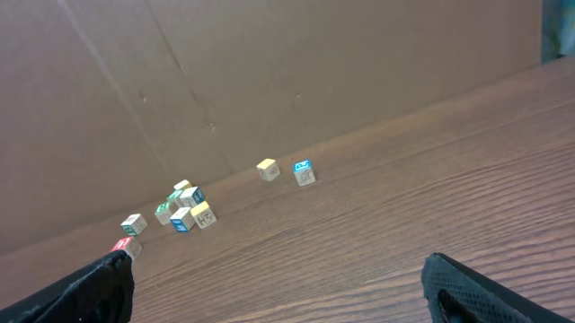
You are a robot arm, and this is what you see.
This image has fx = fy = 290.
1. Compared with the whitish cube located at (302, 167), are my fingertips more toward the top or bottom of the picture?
The fingertips are nearer the bottom of the picture than the whitish cube located at (302, 167).
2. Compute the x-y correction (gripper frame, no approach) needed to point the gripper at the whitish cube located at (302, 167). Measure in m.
It's 0.026 metres right and 0.144 metres down.
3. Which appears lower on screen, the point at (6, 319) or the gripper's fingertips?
In the image, the point at (6, 319) appears lower than the gripper's fingertips.
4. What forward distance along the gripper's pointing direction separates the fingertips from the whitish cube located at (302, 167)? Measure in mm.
Close to 372 millimetres.
